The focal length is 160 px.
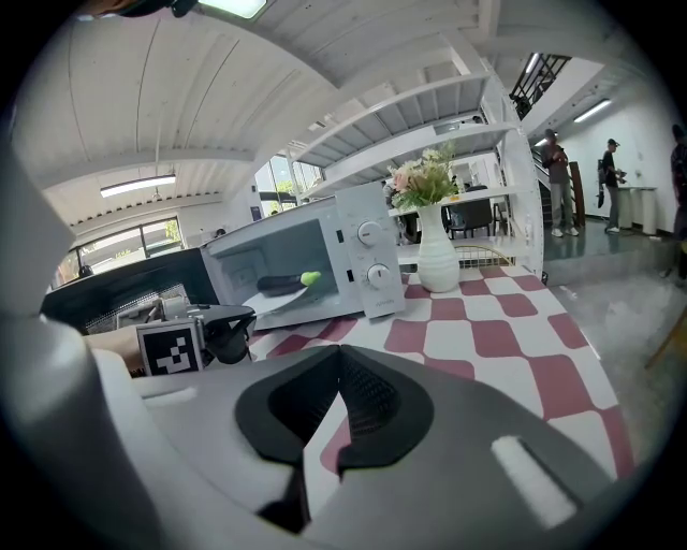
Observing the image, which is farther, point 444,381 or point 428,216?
point 428,216

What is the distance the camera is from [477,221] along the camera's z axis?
1384 mm

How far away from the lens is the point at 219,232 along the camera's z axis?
10.670ft

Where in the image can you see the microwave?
(322,257)

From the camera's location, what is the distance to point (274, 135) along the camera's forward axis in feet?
6.717

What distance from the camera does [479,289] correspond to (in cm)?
30.0

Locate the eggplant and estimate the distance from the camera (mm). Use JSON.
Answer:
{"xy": [286, 283], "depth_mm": 304}

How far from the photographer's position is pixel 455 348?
18.6cm

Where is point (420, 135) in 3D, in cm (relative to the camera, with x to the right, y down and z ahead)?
(78.5, -135.7, 127.6)

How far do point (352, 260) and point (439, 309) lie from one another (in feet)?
0.644

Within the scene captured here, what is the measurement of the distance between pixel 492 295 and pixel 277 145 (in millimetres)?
3146

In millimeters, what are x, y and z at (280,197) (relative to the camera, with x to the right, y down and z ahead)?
(-1983, -2317, 4749)

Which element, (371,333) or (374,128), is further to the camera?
(374,128)

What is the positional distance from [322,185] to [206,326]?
153.3cm

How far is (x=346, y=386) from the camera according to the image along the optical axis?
0.095 metres

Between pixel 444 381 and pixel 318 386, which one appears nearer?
pixel 444 381

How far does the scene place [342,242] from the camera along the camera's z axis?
0.299 metres

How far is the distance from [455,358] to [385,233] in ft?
0.692

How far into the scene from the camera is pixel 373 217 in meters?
0.255
